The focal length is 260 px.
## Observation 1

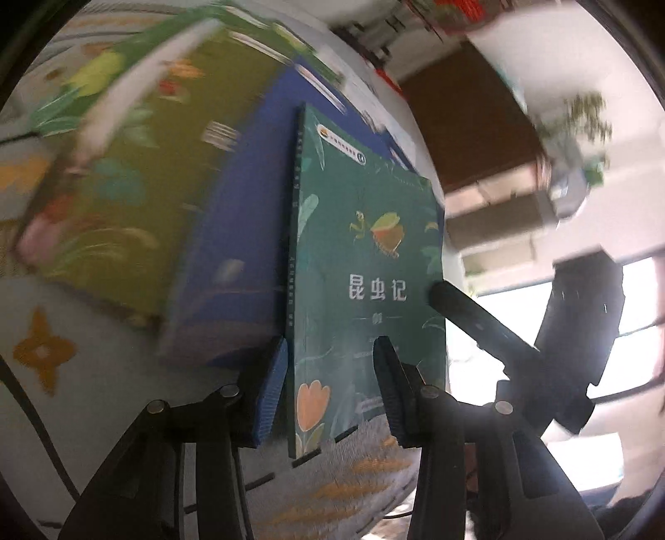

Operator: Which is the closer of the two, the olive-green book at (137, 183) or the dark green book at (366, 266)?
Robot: the olive-green book
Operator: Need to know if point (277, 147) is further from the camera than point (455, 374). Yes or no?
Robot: no
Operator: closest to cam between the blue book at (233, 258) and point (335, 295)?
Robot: the blue book at (233, 258)
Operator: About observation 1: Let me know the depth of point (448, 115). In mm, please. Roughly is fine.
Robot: about 446 mm
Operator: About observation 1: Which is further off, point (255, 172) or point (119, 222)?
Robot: point (255, 172)
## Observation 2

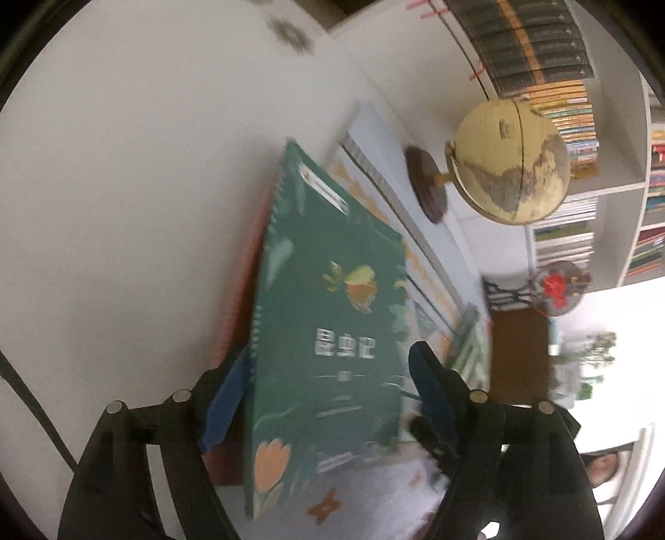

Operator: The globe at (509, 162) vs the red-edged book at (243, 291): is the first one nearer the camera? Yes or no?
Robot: no
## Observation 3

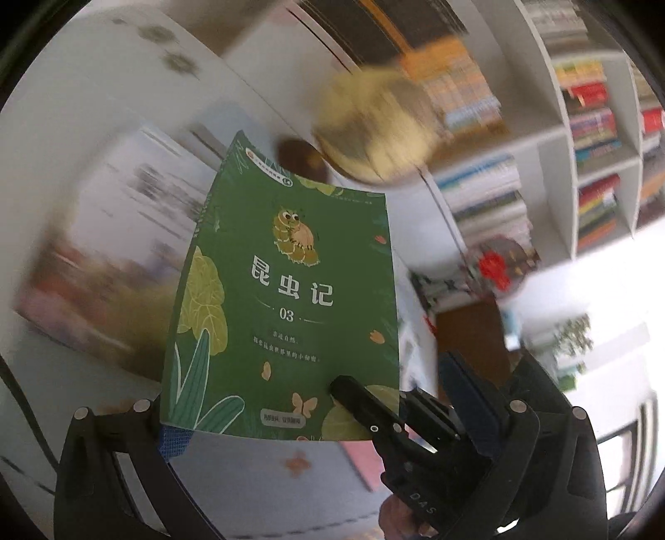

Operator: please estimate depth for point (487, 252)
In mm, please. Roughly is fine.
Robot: about 614 mm
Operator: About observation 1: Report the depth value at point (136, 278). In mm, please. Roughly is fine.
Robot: about 90 mm
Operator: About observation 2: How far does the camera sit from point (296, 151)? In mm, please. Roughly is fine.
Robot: about 162 mm
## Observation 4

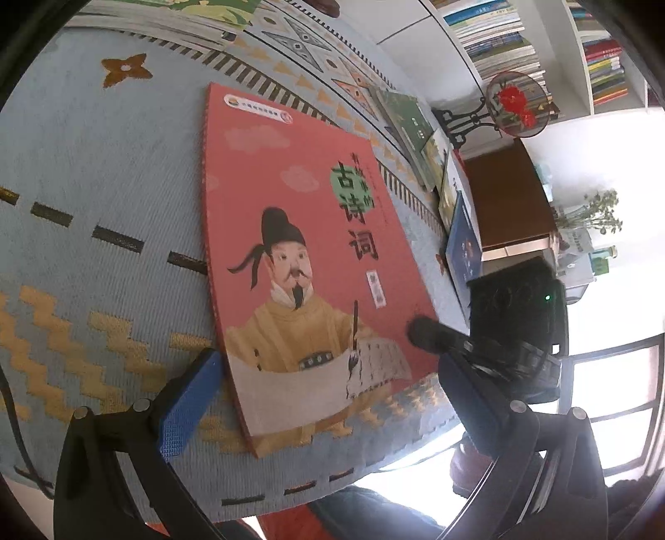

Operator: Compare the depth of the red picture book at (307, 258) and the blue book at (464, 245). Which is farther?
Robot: the blue book
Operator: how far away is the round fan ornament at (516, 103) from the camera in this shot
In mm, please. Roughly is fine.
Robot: about 437 mm
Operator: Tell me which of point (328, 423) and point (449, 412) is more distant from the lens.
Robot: point (449, 412)
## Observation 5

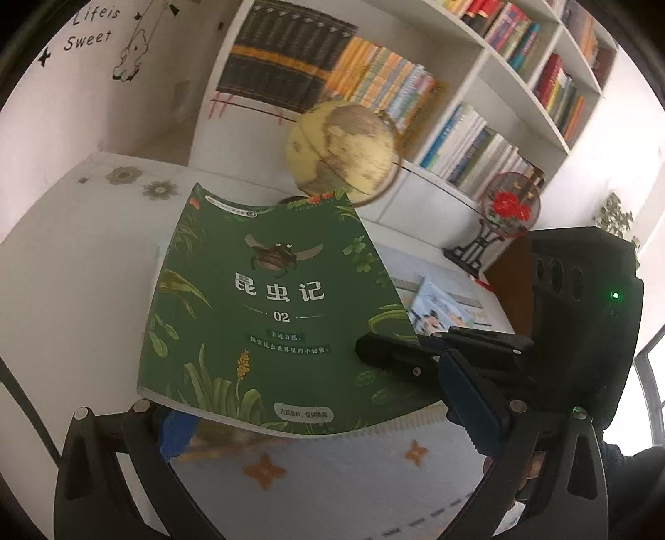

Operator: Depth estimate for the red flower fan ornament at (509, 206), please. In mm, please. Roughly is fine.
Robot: about 590 mm
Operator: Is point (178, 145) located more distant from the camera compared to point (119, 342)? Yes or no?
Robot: yes
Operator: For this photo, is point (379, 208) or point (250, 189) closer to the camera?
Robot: point (250, 189)
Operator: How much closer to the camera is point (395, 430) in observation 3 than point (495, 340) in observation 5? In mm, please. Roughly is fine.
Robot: 30 mm
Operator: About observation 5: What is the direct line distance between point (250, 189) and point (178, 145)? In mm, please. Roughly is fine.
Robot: about 2143 mm
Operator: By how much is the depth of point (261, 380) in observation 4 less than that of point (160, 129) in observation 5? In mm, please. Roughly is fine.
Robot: 1753 mm
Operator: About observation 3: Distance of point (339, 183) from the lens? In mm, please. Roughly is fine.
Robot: about 547 mm
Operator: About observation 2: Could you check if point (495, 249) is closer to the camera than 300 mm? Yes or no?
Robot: no
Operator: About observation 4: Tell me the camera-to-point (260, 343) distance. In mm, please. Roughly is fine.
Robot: about 128 mm
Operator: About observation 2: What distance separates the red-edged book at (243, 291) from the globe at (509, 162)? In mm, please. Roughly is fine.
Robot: about 316 mm
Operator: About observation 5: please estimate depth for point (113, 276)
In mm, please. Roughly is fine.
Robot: about 248 mm
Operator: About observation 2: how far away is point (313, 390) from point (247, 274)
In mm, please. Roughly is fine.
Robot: about 80 mm
